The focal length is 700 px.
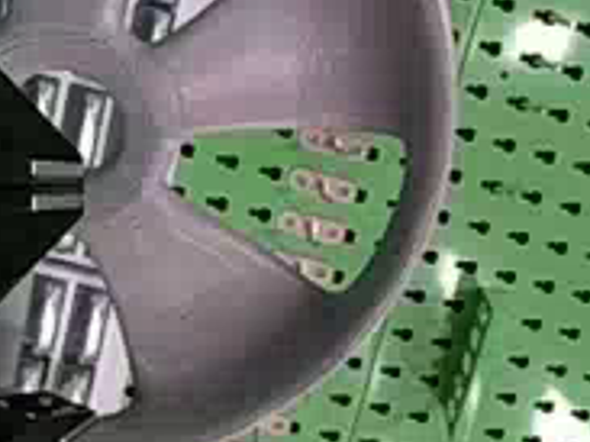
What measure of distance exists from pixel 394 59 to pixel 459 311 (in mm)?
616

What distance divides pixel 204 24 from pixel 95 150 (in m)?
0.41

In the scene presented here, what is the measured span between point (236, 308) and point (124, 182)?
0.07 metres

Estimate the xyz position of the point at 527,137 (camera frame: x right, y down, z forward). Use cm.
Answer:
(26.7, -9.6, 77.4)

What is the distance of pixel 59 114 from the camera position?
2.080 ft

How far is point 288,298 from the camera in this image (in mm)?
309

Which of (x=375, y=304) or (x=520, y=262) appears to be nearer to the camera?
(x=375, y=304)

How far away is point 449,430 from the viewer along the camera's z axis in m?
0.80

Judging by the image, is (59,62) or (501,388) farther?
(501,388)

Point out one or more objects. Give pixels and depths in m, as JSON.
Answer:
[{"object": "wheel", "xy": [288, 30], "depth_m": 0.256}]

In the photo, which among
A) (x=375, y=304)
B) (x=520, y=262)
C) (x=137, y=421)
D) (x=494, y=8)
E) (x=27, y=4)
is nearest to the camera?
(x=27, y=4)

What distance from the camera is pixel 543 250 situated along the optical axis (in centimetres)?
80.5

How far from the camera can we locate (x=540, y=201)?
0.80m

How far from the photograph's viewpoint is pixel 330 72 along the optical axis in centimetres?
26.5

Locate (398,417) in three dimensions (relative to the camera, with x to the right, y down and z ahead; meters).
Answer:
(0.129, 0.242, 0.862)

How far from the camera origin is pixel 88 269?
66.2cm

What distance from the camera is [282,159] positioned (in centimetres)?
78.8

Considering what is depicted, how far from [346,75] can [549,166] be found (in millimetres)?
585
